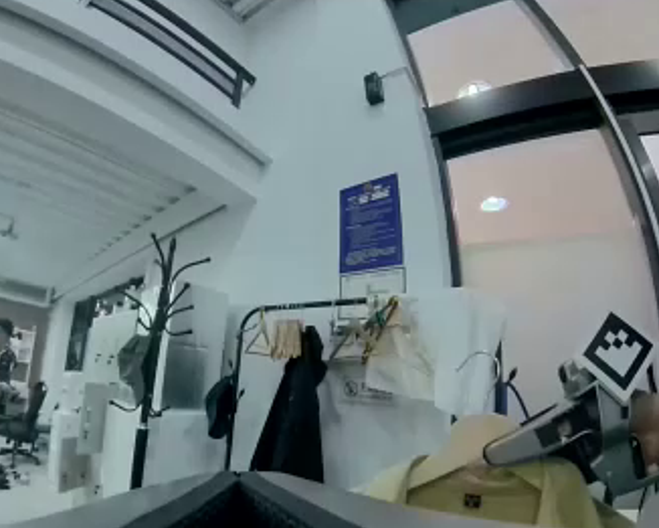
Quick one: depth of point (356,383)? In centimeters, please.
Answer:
125.6
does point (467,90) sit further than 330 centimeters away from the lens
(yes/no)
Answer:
No.
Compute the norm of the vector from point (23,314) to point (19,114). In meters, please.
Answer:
3.961
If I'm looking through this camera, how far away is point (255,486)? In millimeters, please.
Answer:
80
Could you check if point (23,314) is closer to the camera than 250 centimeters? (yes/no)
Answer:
No.
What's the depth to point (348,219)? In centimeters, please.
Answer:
153.9
